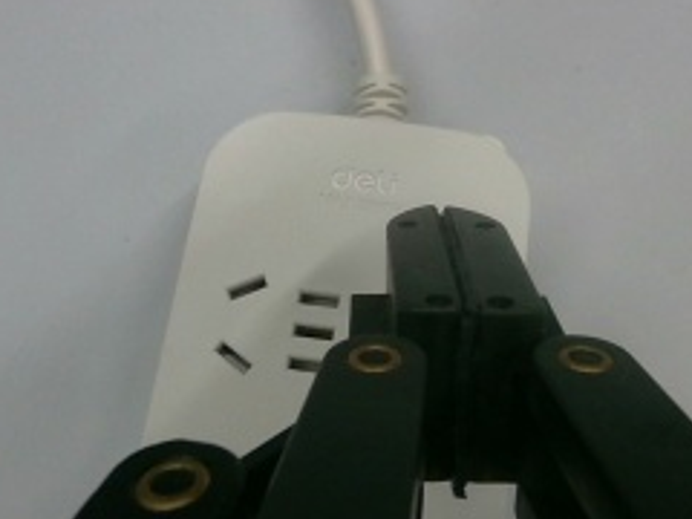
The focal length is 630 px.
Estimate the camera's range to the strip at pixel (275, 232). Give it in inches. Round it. 5 in
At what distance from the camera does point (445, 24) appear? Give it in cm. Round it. 18 cm
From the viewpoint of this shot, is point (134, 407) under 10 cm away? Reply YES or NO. NO
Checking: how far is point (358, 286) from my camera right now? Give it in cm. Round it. 13 cm
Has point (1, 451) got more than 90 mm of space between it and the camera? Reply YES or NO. YES
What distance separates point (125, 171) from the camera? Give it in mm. 173 mm
